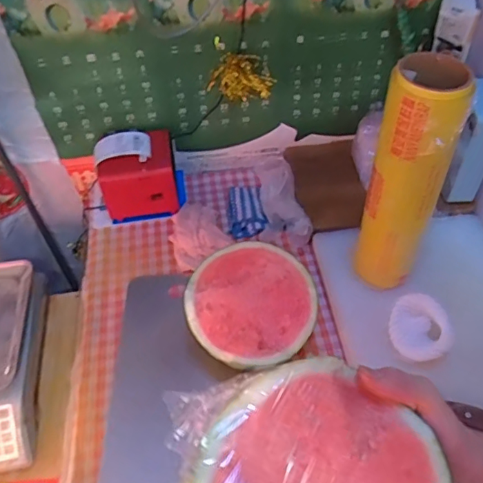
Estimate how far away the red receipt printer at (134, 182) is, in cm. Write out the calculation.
Edge pixels: (139, 131), (139, 221)
Physical size: about 16.2 cm
Apparent size = 221 - 131 = 90 px
Focal length: about 510 px
Depth = focal length * physical size / apparent size = 510 * 16.2 / 90 = 91.8 cm
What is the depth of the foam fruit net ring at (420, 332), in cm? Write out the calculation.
Edge pixels: (421, 293), (421, 363)
Physical size: about 9.7 cm
Apparent size = 363 - 293 = 70 px
Depth = focal length * physical size / apparent size = 510 * 9.7 / 70 = 70.7 cm
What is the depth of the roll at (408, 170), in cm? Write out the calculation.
Edge pixels: (440, 53), (381, 289)
Physical size: about 33.3 cm
Apparent size = sqrt((440 - 381)^2 + (289 - 53)^2) = 243 px
Depth = focal length * physical size / apparent size = 510 * 33.3 / 243 = 69.9 cm
